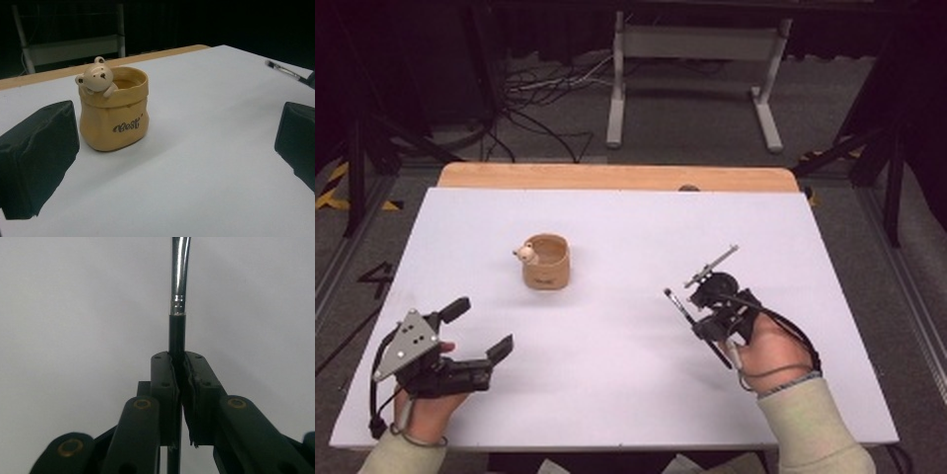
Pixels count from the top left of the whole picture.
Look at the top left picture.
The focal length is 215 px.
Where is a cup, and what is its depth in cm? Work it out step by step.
Location: (114, 114)
Edges: (81, 104), (146, 104)
Apparent span = 146 - 81 = 65 px
Actual span ≈ 7.1 cm
Depth = focal length × actual span / apparent span = 215 × 7.1 / 65 = 23.5 cm
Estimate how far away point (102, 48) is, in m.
1.879
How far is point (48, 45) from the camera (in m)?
1.610
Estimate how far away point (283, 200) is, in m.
0.209
